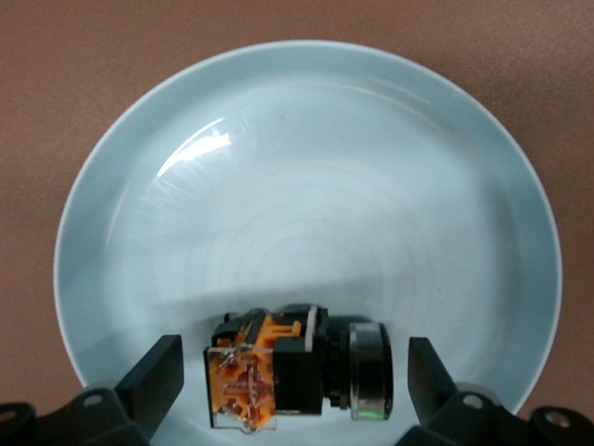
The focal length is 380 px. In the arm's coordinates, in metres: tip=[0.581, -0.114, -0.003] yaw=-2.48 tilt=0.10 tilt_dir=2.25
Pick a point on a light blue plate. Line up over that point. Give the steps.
Light blue plate: pixel (328, 174)
Spot straight below the gripper: (295, 357)
Gap right in the image ≈ 0.015 m
Gap up in the image ≈ 0.078 m
Image right, in the arm's axes = (cos(yaw), sin(yaw)) = (cos(-2.48), sin(-2.48)) = (-0.789, -0.614)
Image up, in the arm's axes = (-sin(yaw), cos(yaw)) = (0.614, -0.789)
Move = gap right · image right + gap up · image up = 0.015 · (-0.789, -0.614) + 0.078 · (0.614, -0.789) = (0.036, -0.071) m
New position = tip + move = (0.581, -0.114) + (0.036, -0.071) = (0.617, -0.185) m
Length of the move = √(0.036² + (-0.071)²) = 0.080 m
Lined up already (within 0.02 m)? 0.080 ≥ 0.02, so no
